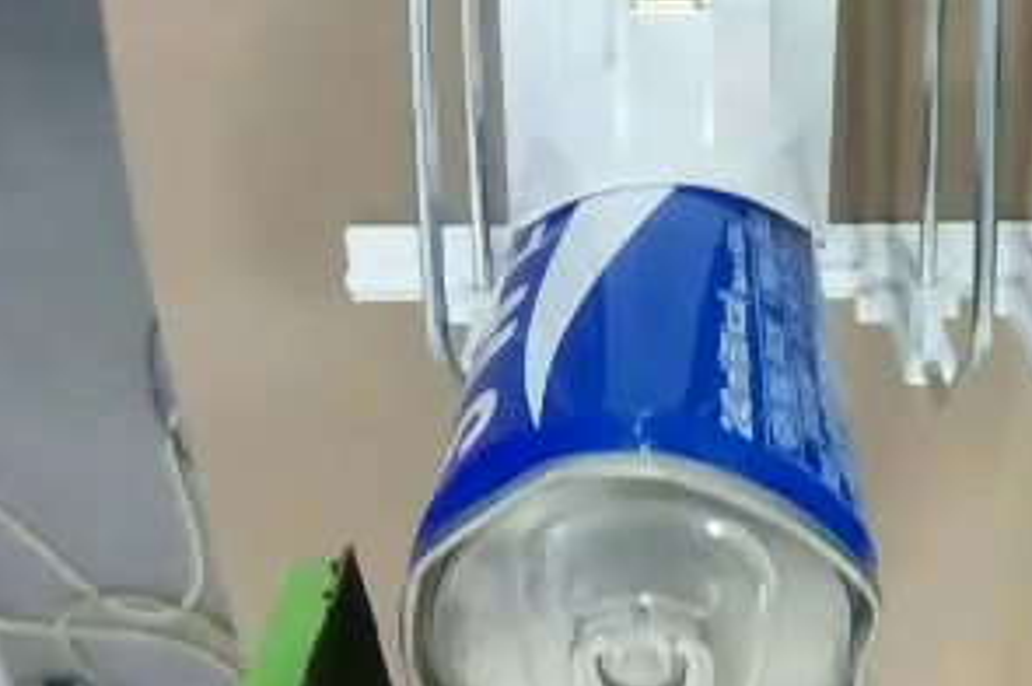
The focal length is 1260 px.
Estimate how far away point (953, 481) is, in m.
0.290
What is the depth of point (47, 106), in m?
1.205
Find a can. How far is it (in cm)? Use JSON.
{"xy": [638, 617], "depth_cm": 12.2}
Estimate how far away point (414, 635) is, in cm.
12.6
